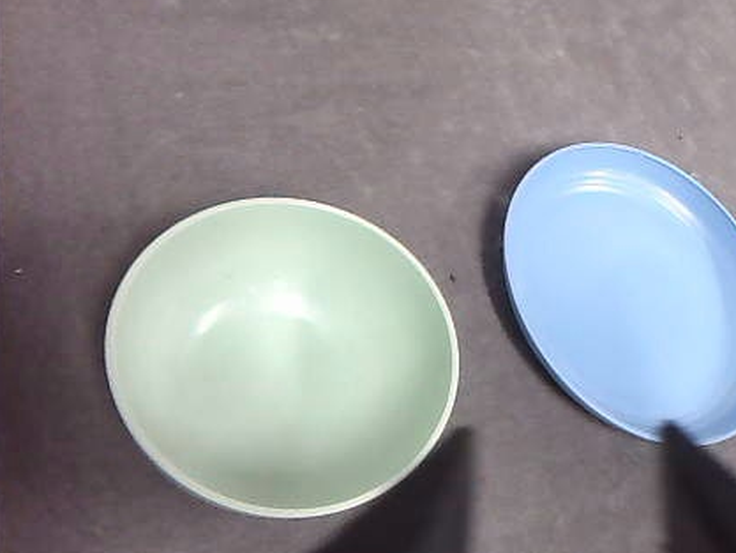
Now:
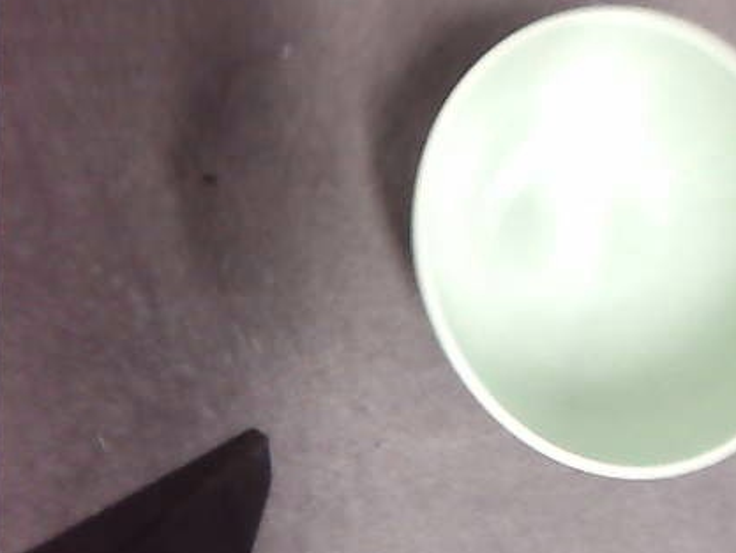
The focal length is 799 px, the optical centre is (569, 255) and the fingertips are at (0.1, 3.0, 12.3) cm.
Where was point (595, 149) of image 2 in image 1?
[279, 305]
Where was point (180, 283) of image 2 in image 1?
out of view
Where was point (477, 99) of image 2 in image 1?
[159, 269]
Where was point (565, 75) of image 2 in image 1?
[238, 249]
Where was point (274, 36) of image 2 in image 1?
[8, 262]
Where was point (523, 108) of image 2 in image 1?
[206, 278]
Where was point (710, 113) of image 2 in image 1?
[362, 265]
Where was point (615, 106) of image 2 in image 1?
[288, 270]
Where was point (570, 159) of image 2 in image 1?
[259, 316]
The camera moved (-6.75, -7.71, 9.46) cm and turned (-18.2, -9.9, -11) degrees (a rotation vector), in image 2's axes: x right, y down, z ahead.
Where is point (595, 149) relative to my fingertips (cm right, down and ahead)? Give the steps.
In image 1: (279, 305)
Lens distortion: small
With the camera's turn undone = (279, 305) rotated by (18.2, 9.9, 11) degrees = (440, 7)
Disparity in x = 440 - 595 = -155 px
Pixels from centre = 440 - 569 = -129 px
Depth = (focal length * move right - pixels from centre * move ahead) / disparity = (799 * (-6.75) - (-129) * 9.46) / (-155) = (-5393.25 - (-1220.34)) / (-155) = -4172.91 / (-155) = 26.9 cm
Right of the camera = (x - centre x) * depth / focal length = (595 - 569) * 26.9 / 799 = 0.9 cm
Down from the camera = (y - centre y) * depth / focal length = (149 - 255) * 26.9 / 799 = -3.6 cm
Offset = (right, down, depth) - fingertips = (0.9, -3.6, 26.9) - (0.1, 3.0, 12.3) = (0.8, -6.6, 14.6) cm
Between the fingers? no
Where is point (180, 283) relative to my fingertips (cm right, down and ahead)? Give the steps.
In image 1: out of view, so can't triangulate
Estimated depth ~ 23.3 cm
Right of the camera = (x - centre x) * depth / focal length = (180 - 569) * 23.3 / 799 = -11.3 cm
Down from the camera = (y - centre y) * depth / focal length = (283 - 255) * 23.3 / 799 = 0.8 cm
Offset = (right, down, depth) - fingertips = (-11.3, 0.8, 23.3) - (0.1, 3.0, 12.3) = (-11.4, -2.2, 11.0) cm
Between the fingers? no
